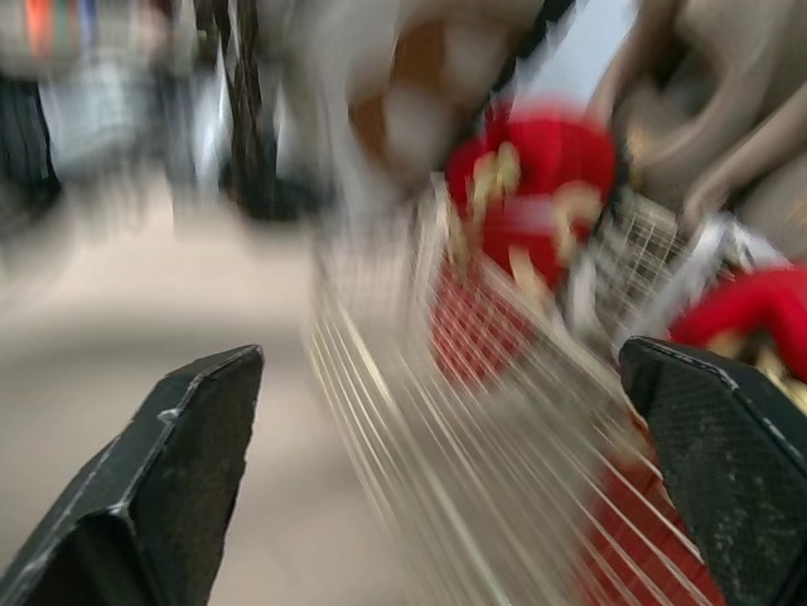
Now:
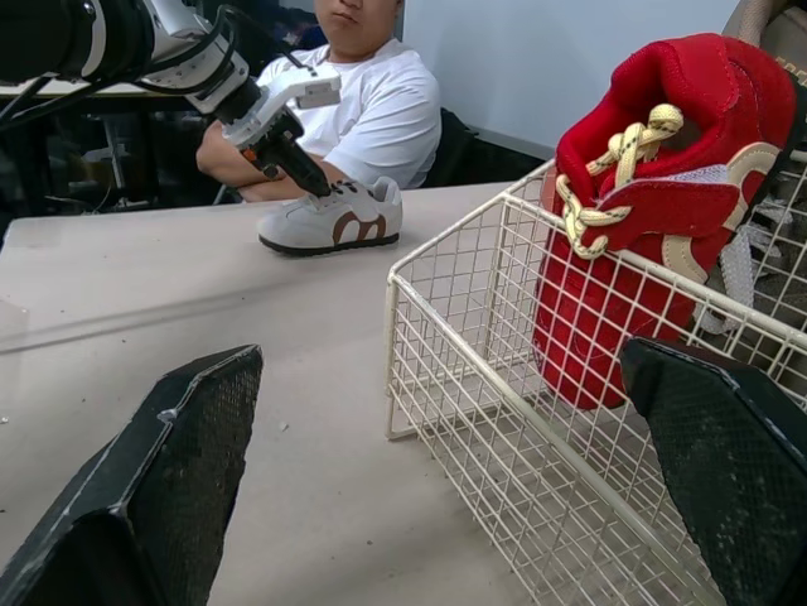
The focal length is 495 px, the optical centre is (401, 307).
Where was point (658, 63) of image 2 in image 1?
[512, 130]
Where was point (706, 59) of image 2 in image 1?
[544, 132]
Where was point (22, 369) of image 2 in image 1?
[18, 325]
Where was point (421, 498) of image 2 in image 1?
[334, 455]
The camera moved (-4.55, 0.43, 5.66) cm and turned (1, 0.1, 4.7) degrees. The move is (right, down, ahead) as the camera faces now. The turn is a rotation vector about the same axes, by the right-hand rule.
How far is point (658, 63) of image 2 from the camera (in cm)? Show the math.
In image 1: (512, 130)
Lens distortion: small
Without the rotation = (512, 130) rotated by (-1, -0.1, -4.7) degrees = (496, 131)
Disparity in x = 496 - 658 = -162 px
Pixels from centre = 496 - 401 = 95 px
Depth = (focal length * move right - pixels from centre * move ahead) / disparity = (495 * (-4.55) - 95 * 5.66) / (-162) = (-2252.25 - 537.7) / (-162) = -2789.95 / (-162) = 17.2 cm
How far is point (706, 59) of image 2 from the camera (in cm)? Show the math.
In image 1: (544, 132)
Lens distortion: small
Without the rotation = (544, 132) rotated by (-1, -0.1, -4.7) degrees = (528, 131)
Disparity in x = 528 - 706 = -178 px
Pixels from centre = 528 - 401 = 127 px
Depth = (focal length * move right - pixels from centre * move ahead) / disparity = (495 * (-4.55) - 127 * 5.66) / (-178) = (-2252.25 - 718.82) / (-178) = -2971.07 / (-178) = 16.7 cm
